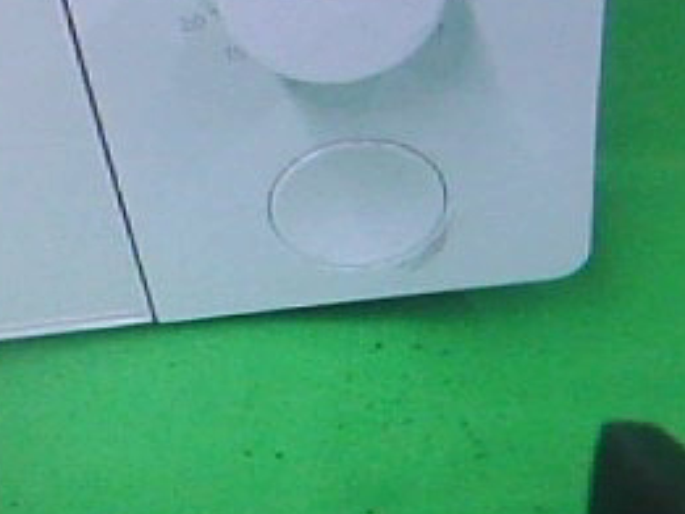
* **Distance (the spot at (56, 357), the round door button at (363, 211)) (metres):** 0.081
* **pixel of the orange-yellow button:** no orange-yellow button visible
